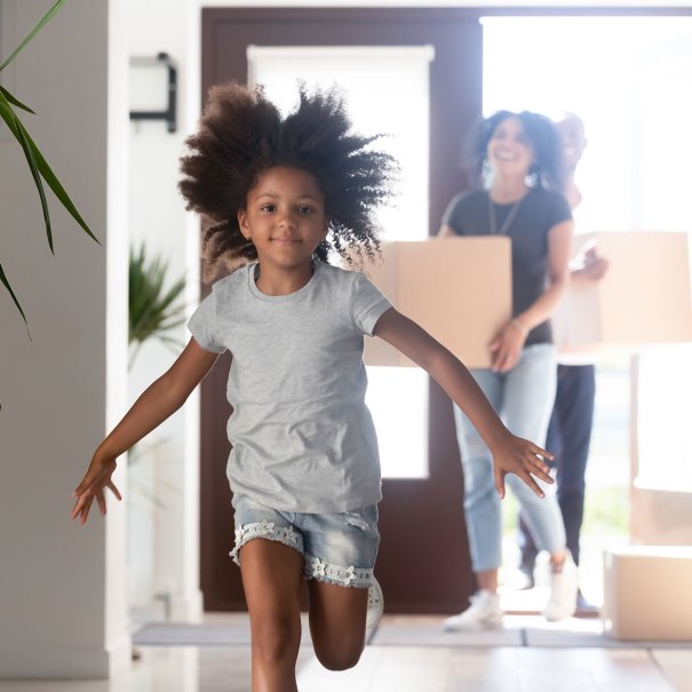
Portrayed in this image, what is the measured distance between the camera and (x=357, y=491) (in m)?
3.86

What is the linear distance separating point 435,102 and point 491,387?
1.47m

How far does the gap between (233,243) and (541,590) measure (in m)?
4.32

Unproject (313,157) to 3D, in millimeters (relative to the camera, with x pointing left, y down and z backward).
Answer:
(55, -327, -4074)

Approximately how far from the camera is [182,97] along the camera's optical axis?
7.48m

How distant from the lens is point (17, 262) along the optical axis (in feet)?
18.4

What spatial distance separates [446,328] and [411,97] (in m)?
1.56

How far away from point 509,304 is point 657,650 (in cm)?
104

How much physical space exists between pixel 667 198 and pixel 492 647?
207 cm

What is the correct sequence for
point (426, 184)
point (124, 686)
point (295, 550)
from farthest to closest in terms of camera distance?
point (426, 184), point (124, 686), point (295, 550)

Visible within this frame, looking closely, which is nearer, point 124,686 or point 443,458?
point 124,686

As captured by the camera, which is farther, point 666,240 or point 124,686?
point 666,240

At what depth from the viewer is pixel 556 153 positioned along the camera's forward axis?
23.0 ft

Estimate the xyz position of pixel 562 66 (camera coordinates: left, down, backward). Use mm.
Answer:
(-742, -958, -8072)

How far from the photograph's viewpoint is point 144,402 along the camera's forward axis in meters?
4.04

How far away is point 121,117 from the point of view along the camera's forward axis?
5792 millimetres

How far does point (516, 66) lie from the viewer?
8004 mm

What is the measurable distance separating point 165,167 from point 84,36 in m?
1.91

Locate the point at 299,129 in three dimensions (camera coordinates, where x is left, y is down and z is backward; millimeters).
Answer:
(81, -375, -4080)

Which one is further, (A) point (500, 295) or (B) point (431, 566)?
(B) point (431, 566)

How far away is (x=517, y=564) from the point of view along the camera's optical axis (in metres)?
8.03

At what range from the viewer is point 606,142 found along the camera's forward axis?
794 cm

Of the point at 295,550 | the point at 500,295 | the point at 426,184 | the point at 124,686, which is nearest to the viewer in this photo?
the point at 295,550
